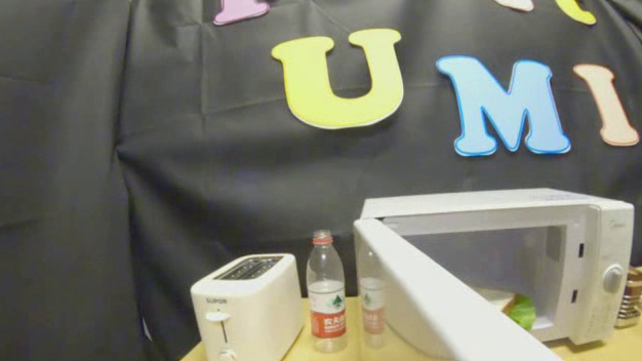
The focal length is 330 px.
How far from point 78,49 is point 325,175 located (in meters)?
0.85

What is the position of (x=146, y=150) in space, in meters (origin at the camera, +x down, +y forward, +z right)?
(-0.116, 0.819, -0.477)

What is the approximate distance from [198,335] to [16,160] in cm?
74.5

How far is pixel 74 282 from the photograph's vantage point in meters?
0.58

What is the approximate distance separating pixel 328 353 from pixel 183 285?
1.702 ft

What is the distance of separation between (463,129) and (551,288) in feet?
1.63

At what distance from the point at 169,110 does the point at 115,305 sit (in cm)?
62.9

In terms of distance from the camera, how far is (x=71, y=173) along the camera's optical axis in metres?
0.65

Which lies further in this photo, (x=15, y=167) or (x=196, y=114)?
(x=196, y=114)

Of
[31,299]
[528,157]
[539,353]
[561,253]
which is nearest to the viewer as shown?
[539,353]

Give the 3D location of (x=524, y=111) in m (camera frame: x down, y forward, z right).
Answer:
(-0.244, 0.758, 0.552)

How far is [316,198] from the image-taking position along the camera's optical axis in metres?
0.79

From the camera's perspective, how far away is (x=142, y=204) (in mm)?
818

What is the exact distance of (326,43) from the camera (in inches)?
33.09

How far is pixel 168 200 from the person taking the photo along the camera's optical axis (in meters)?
0.82

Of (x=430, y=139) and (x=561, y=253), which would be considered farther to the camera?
(x=430, y=139)

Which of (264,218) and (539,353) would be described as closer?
(539,353)

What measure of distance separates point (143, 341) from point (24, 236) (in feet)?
1.58

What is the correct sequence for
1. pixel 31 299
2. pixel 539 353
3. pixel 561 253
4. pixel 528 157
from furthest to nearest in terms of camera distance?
1. pixel 528 157
2. pixel 31 299
3. pixel 561 253
4. pixel 539 353

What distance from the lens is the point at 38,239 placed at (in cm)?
52.4

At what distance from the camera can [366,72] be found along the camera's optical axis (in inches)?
32.70

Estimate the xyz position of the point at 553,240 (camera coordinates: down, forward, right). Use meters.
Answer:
(0.083, 0.417, 0.371)

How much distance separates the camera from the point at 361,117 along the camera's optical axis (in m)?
0.80
